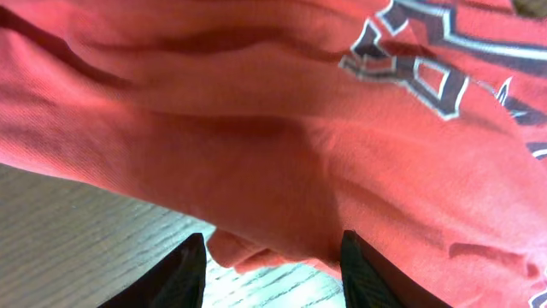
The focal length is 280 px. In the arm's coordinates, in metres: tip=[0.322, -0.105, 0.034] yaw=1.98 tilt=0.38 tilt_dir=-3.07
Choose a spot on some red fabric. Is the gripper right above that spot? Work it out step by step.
Red fabric: at (183, 103)
Spot straight below the gripper: (265, 239)
Error right in the image: about -0.032 m
Error up in the image: about 0.053 m
Image right, in the arm's axes = (cos(yaw), sin(yaw)) = (cos(1.98), sin(1.98)) = (-0.398, 0.917)
Image up, in the arm's axes = (-sin(yaw), cos(yaw)) = (-0.917, -0.398)
Move = error right * image right + error up * image up = -0.032 * (-0.398, 0.917) + 0.053 * (-0.917, -0.398) = (-0.036, -0.050) m
New position = tip + move = (0.322, -0.105) + (-0.036, -0.050) = (0.286, -0.155) m
Distance to move = sqrt((-0.036)^2 + (-0.050)^2) = 0.062 m
Lined up (within 0.02 m)? 0.062 >= 0.02, so no
